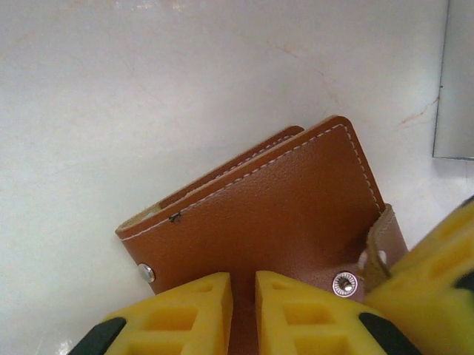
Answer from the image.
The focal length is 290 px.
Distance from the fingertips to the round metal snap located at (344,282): 3.6 centimetres.
